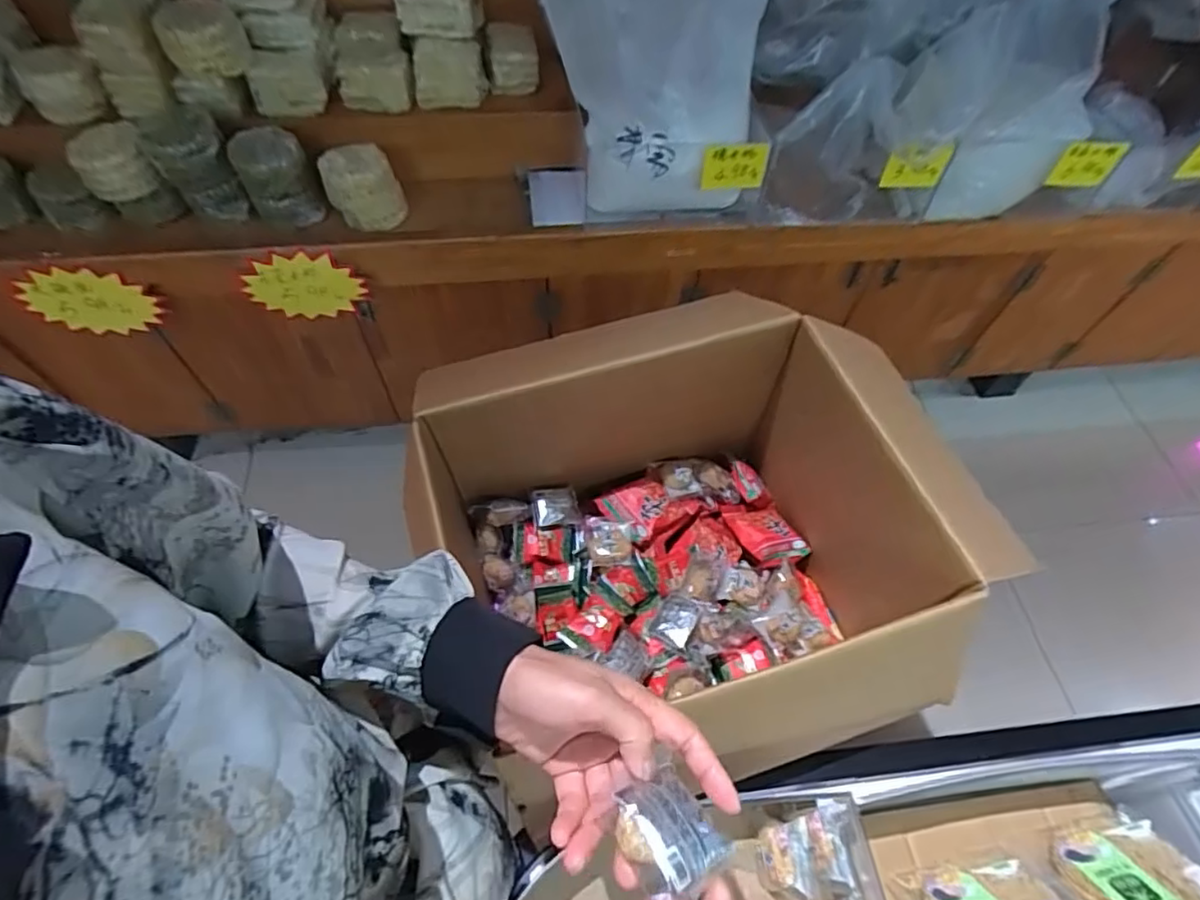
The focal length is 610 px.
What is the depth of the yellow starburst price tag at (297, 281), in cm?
107.9
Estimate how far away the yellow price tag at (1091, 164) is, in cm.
102.9
